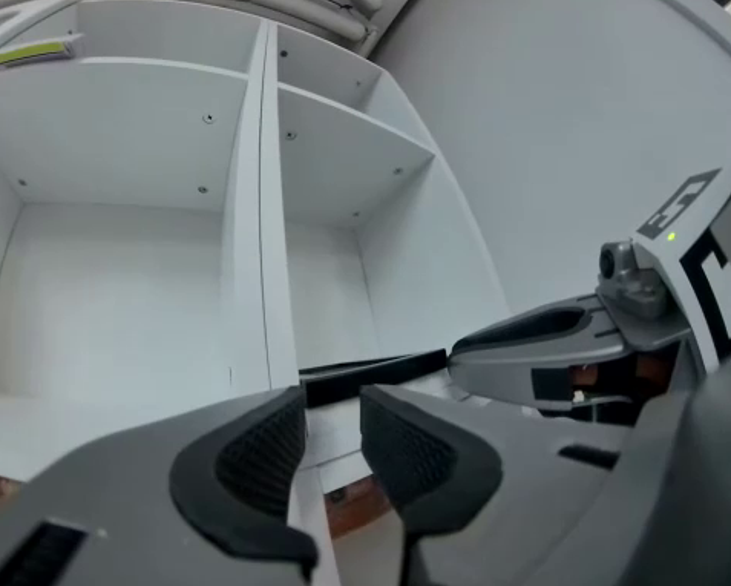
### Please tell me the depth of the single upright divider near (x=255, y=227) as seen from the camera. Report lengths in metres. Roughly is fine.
Estimated at 0.12 m.

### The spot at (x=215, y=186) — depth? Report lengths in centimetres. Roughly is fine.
I'd say 28 cm.

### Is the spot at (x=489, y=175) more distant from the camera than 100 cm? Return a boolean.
false

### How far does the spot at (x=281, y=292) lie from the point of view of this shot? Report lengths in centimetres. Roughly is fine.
The spot at (x=281, y=292) sits about 12 cm away.

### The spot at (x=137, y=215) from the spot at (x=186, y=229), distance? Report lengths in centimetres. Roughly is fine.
Roughly 9 cm in a straight line.

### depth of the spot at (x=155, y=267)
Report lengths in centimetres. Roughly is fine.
That's 26 cm.

